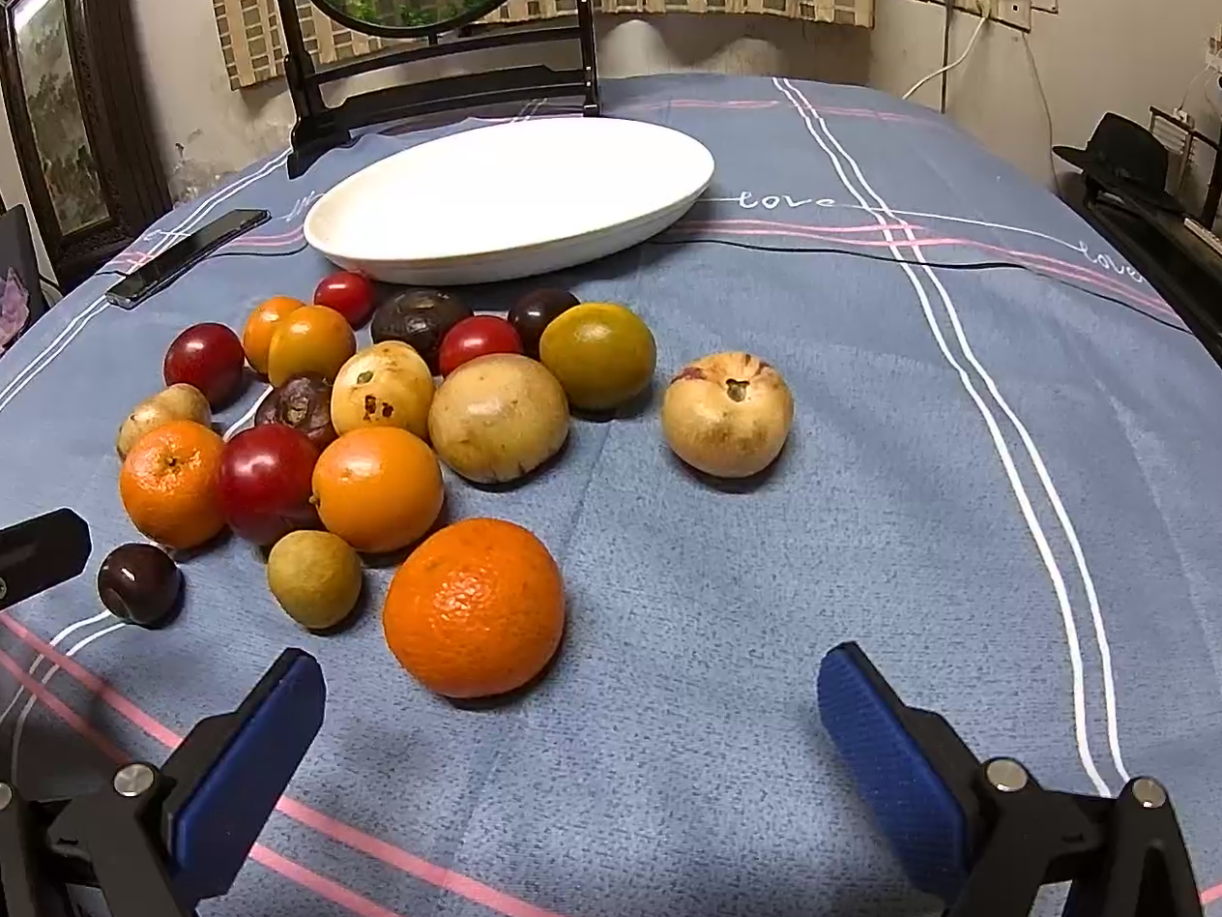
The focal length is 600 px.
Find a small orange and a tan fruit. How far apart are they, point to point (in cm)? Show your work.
Small orange: pixel (476, 603), depth ≈ 12.3 cm
Tan fruit: pixel (728, 406), depth ≈ 16.9 cm
Gap across the image ≈ 8.1 cm
Depth gap = 16.9 − 12.3 = 4.6 cm
Total distance = √(gap across the image² + depth gap²) = √(8.1² + 4.6²) = 9.3 cm
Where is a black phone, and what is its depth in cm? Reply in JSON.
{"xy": [191, 250], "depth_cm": 40.7}
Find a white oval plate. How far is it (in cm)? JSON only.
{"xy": [545, 192], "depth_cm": 36.5}
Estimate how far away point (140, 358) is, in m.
0.298
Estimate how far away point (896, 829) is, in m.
0.069
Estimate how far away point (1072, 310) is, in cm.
22.5
